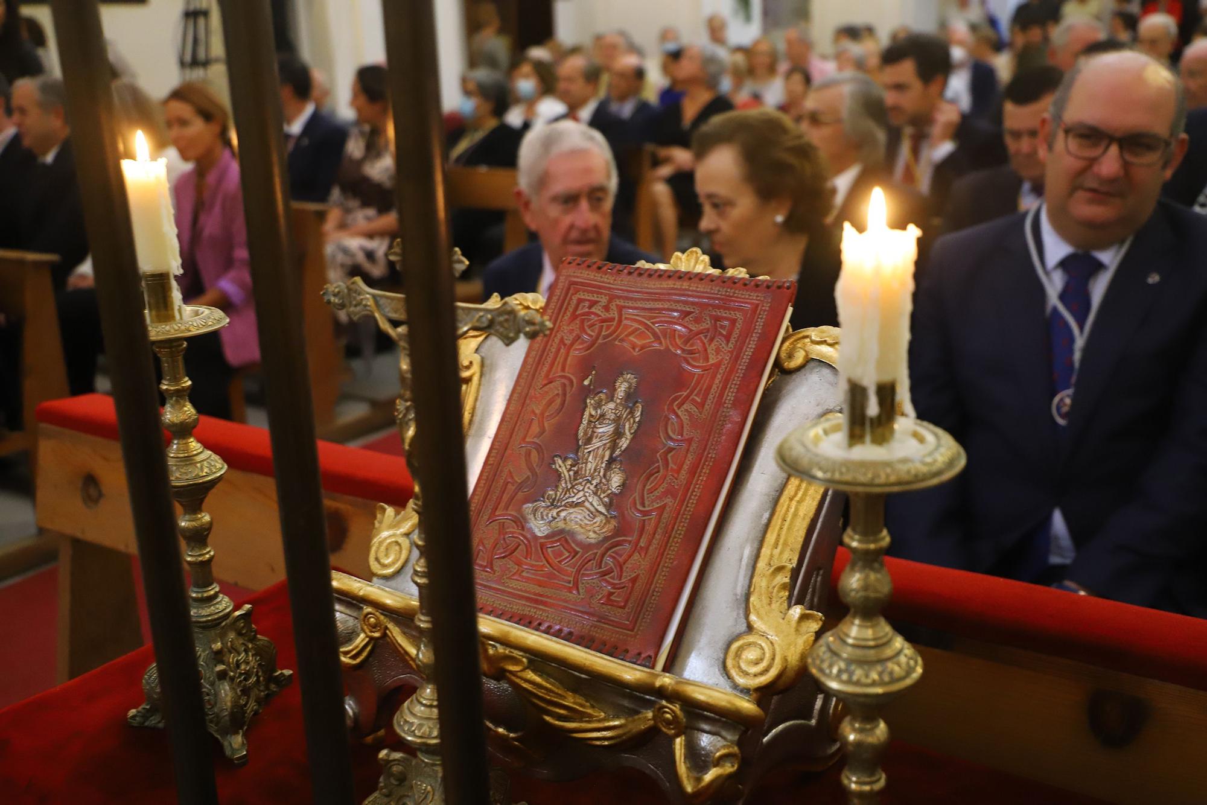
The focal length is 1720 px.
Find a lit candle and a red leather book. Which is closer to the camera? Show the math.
Lit candle: at (875, 303), depth: about 99.7 cm
Red leather book: at (621, 451), depth: about 128.2 cm
Comparison: 99.7 < 128.2
Answer: lit candle
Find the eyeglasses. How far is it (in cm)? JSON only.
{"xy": [1103, 141], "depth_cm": 201.2}
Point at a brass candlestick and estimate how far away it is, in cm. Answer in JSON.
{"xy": [192, 481], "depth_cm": 134.2}
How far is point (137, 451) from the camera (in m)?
0.98
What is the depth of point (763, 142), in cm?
252.4
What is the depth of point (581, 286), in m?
1.37
